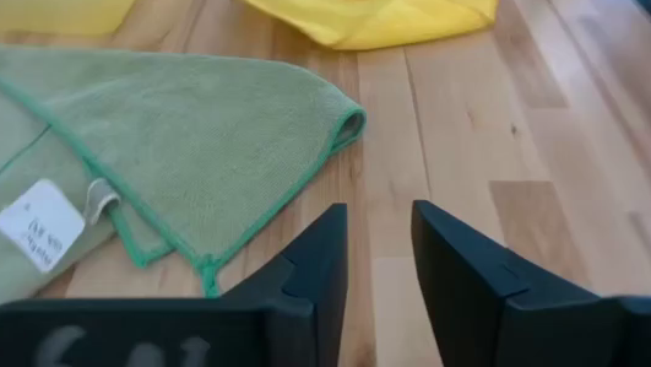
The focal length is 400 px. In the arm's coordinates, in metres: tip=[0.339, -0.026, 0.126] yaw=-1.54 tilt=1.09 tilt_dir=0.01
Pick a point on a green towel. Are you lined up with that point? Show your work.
Green towel: at (207, 133)
Spot straight below the gripper: (354, 357)
Error right in the picture ≈ -0.104 m
Error up in the picture ≈ 0.144 m
Picture right, in the arm's axes = (cos(yaw), sin(yaw)) = (cos(-1.54), sin(-1.54)) = (0.031, -1.000)
Picture up, in the arm's axes = (-sin(yaw), cos(yaw)) = (1.000, 0.031)
Move = error right × picture right + error up × picture up = -0.104 × (0.031, -1.000) + 0.144 × (1.000, 0.031) = (0.141, 0.108) m
New position = tip + move = (0.339, -0.026) + (0.141, 0.108) = (0.480, 0.082) m
Length of the move = √(0.141² + 0.108²) = 0.178 m
Lined up (within 0.02 m)? 0.178 ≥ 0.02, so no
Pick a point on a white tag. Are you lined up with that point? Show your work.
White tag: at (41, 221)
Spot straight below the gripper: (354, 357)
Error right in the picture ≈ -0.182 m
Error up in the picture ≈ 0.065 m
Picture right, in the arm's axes = (cos(yaw), sin(yaw)) = (cos(-1.54), sin(-1.54)) = (0.031, -1.000)
Picture up, in the arm's axes = (-sin(yaw), cos(yaw)) = (1.000, 0.031)
Move = error right × picture right + error up × picture up = -0.182 × (0.031, -1.000) + 0.065 × (1.000, 0.031) = (0.059, 0.184) m
New position = tip + move = (0.339, -0.026) + (0.059, 0.184) = (0.398, 0.158) m
Length of the move = √(0.059² + 0.184²) = 0.193 m
Lined up (within 0.02 m)? 0.193 ≥ 0.02, so no
